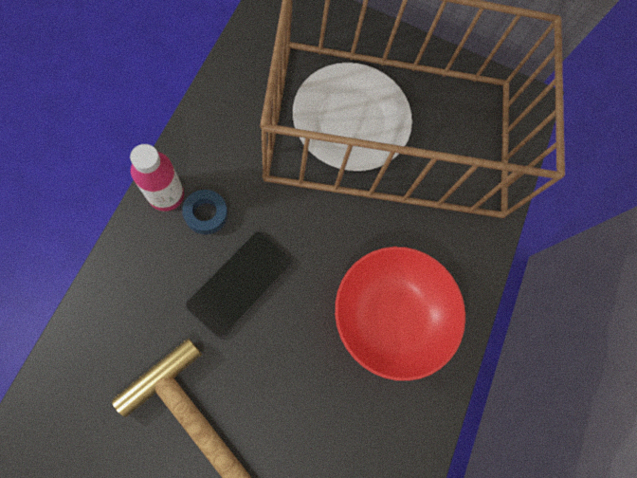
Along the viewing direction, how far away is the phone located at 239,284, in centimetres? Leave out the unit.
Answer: 64.2
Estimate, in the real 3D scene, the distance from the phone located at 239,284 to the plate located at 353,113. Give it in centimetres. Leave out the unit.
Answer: 30.9
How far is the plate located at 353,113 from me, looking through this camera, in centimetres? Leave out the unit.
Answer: 73.3
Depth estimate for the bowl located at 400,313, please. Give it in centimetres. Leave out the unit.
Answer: 65.6
